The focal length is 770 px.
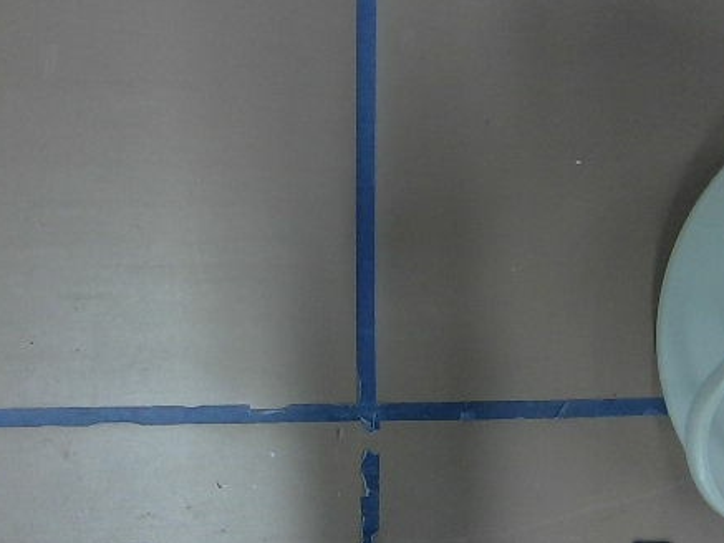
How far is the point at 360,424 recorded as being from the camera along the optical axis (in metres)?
0.406

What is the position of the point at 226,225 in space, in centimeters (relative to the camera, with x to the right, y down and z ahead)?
(-6.9, -2.3, 39.0)

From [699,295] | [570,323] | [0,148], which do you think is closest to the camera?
[699,295]

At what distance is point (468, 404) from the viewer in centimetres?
40.9

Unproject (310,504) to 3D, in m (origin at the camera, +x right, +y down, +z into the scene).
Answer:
(-0.028, 0.125, 0.408)

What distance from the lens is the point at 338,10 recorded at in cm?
38.3

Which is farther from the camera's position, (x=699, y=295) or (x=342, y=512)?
(x=342, y=512)

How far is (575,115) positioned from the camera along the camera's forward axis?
39.8cm

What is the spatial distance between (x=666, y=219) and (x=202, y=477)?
279 mm

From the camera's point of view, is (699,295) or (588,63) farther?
(588,63)

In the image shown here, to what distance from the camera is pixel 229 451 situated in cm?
40.1

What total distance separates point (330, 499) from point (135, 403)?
11.5cm

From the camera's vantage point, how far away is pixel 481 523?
417 mm

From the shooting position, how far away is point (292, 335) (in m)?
0.398

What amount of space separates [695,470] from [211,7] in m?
0.304

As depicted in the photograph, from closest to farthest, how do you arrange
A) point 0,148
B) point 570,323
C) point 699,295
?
point 699,295, point 0,148, point 570,323

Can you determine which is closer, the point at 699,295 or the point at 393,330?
the point at 699,295

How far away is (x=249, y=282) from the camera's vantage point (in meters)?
0.393

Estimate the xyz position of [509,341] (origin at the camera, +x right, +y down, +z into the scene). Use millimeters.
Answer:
(78, 37, 408)

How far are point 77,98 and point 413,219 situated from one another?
0.588 feet

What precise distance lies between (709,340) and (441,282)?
129 millimetres

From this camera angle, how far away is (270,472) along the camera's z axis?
1.326 ft

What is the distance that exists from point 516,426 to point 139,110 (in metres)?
0.255
